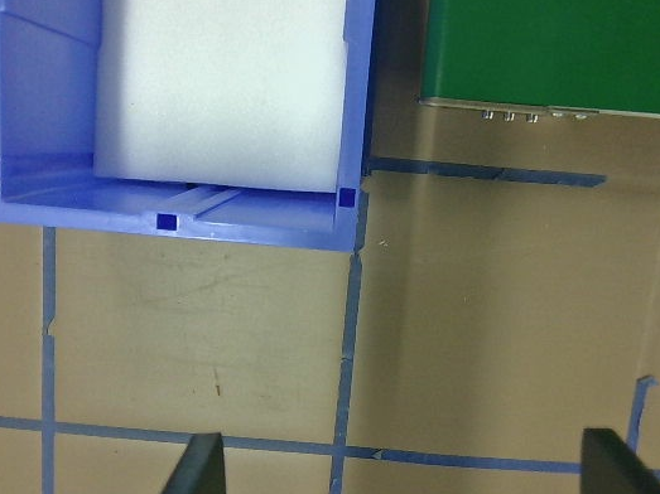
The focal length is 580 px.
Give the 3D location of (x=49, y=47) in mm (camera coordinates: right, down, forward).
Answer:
(-166, -119, 350)

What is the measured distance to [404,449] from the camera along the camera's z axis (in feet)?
1.588

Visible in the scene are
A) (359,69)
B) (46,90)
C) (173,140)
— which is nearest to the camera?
(359,69)

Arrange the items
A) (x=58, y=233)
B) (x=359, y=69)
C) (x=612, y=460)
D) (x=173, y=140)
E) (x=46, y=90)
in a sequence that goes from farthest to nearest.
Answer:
(x=58, y=233)
(x=173, y=140)
(x=46, y=90)
(x=359, y=69)
(x=612, y=460)

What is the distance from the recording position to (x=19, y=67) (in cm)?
32.5

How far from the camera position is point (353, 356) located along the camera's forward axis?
47.1 cm

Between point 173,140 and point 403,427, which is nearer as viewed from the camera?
point 173,140

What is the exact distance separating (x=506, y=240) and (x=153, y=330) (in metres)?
0.289

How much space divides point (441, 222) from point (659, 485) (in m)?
0.340

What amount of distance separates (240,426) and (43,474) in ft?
0.577

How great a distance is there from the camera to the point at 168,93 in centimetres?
40.5

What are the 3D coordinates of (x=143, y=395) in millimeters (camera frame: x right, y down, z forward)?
(-153, 122, 488)

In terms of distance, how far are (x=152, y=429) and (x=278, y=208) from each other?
0.243 metres

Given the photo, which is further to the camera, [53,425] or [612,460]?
[53,425]

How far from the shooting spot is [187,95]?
404mm

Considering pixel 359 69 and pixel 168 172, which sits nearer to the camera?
pixel 359 69

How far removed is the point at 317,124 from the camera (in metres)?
0.404

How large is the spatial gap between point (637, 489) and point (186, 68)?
371 millimetres

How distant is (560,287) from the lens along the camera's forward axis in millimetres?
450

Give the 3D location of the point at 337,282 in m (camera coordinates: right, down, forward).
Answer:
(0.006, 0.028, 0.460)

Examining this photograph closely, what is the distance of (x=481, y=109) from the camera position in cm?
36.6

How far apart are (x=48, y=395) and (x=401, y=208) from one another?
32.8 centimetres

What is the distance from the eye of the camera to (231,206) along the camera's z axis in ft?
1.195
